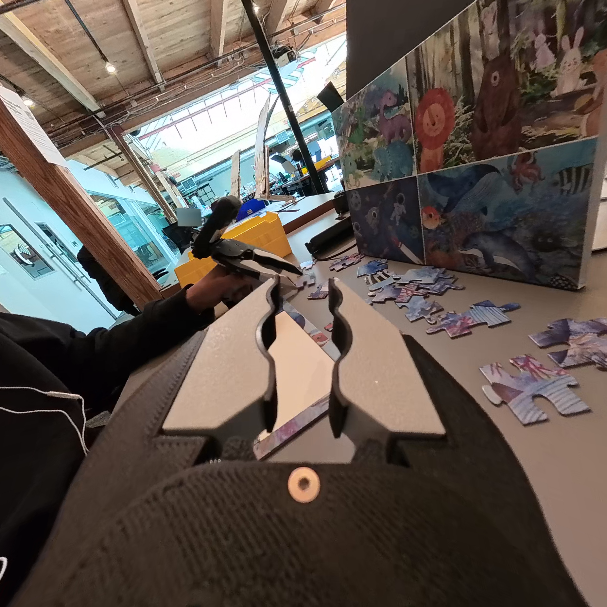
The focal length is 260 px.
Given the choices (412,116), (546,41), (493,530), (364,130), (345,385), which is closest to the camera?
(493,530)

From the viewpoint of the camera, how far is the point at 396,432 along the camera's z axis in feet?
0.206

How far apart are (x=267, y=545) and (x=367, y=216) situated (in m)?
0.420

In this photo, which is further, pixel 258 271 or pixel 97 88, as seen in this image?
pixel 97 88

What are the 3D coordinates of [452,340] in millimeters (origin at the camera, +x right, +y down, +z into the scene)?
(128, 32, 224)

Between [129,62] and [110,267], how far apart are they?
4.671 metres

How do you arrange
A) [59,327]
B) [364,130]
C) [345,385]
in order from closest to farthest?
1. [345,385]
2. [364,130]
3. [59,327]

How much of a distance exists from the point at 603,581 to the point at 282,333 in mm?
304

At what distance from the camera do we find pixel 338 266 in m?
0.466

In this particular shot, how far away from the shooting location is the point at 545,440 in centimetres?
14.1

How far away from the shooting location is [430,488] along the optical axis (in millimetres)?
49

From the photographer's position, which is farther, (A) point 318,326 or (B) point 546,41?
(A) point 318,326

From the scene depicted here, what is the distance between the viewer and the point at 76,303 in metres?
4.212

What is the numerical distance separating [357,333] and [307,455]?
0.144 m

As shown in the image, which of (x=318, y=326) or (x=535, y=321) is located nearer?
(x=535, y=321)

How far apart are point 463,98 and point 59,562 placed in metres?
0.338

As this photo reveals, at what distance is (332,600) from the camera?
38mm

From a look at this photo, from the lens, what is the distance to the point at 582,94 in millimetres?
165

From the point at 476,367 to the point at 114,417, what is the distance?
218 mm

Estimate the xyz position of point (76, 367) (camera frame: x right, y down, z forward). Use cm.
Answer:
(-38.6, 10.9, 45.3)

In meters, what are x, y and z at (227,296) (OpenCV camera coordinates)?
(-0.145, -0.014, 0.511)

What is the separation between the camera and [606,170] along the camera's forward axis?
251mm

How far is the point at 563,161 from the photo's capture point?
0.608 ft
